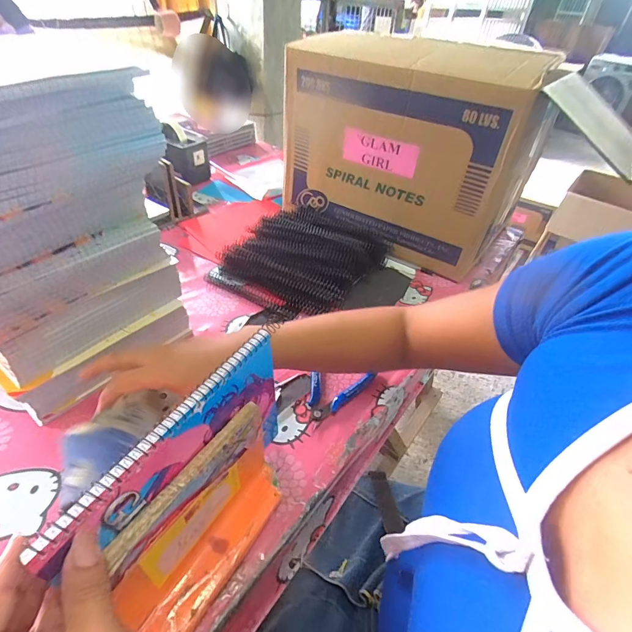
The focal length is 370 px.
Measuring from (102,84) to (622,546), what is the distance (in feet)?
1.409

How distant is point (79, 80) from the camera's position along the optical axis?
28.0cm

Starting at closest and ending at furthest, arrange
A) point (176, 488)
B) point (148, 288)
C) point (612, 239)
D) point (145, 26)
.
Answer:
point (612, 239) → point (176, 488) → point (148, 288) → point (145, 26)

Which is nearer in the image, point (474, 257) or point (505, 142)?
point (505, 142)

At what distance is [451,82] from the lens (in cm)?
50.2

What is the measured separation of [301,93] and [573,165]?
2.203 m

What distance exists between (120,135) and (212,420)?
0.269 metres

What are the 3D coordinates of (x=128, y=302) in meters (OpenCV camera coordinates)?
(-0.218, -0.015, 0.432)

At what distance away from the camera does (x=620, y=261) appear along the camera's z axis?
20.8cm

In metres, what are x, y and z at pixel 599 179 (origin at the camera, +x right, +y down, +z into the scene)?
(1.188, -0.573, 1.559)

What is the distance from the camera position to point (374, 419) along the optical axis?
0.437m

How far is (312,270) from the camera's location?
23.72 inches

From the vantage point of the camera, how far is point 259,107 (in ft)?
6.653

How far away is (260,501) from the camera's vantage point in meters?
0.348

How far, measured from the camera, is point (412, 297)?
61.8 centimetres

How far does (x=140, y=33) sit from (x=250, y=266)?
72.67 inches

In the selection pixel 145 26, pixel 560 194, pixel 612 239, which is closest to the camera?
pixel 612 239

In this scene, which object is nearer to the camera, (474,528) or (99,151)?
(474,528)

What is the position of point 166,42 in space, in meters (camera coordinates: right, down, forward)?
(-0.734, -1.343, 1.825)

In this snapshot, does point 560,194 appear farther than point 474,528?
Yes

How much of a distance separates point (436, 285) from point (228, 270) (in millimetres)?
356

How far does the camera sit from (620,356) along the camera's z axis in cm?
18.4

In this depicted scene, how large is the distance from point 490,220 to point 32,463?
679 millimetres
